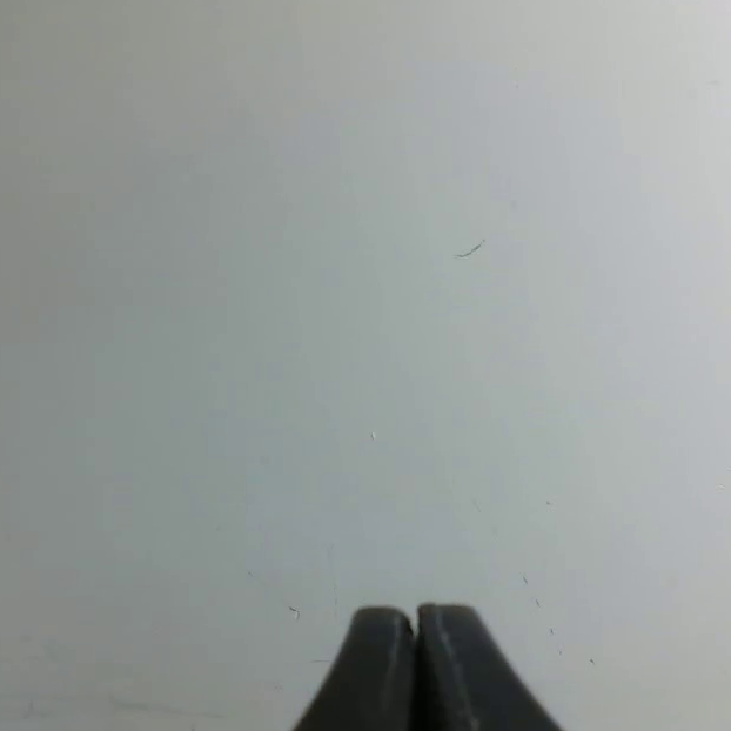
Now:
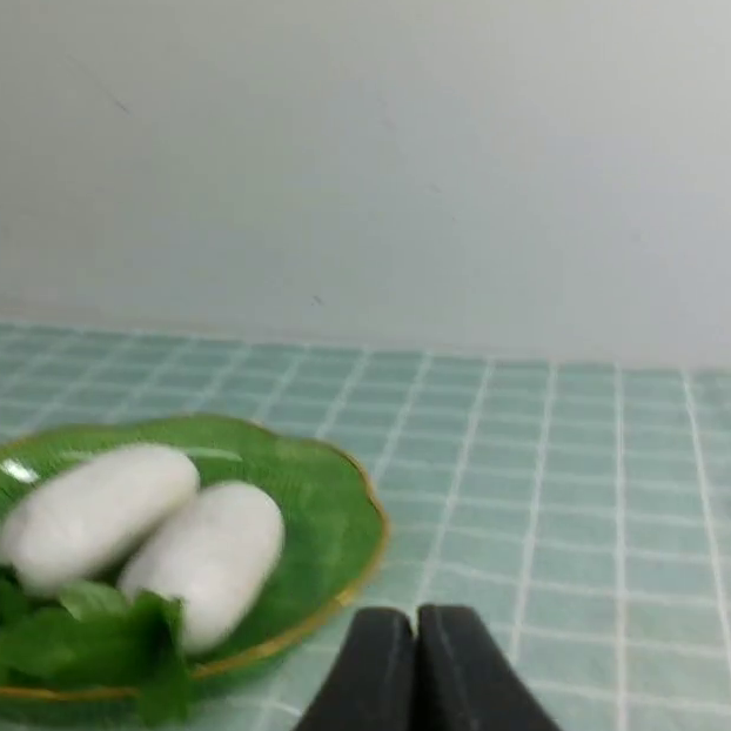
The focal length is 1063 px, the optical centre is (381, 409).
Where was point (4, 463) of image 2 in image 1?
out of view
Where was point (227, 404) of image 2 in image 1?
out of view
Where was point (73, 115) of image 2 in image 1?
[261, 624]
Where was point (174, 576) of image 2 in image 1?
out of view
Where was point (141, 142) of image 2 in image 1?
[322, 643]
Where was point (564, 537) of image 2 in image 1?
out of view
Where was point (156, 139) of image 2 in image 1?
[336, 639]
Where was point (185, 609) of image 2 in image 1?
out of view
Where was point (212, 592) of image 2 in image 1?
out of view
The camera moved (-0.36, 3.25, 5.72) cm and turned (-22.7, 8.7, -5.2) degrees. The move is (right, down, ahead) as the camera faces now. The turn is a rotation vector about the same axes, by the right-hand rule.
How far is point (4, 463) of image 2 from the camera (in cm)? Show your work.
Same point in image 1: out of view, so can't triangulate
Depth by eye ≈ 57.1 cm
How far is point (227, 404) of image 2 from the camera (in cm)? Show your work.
Same point in image 1: out of view, so can't triangulate
Depth by eye ≈ 72.6 cm
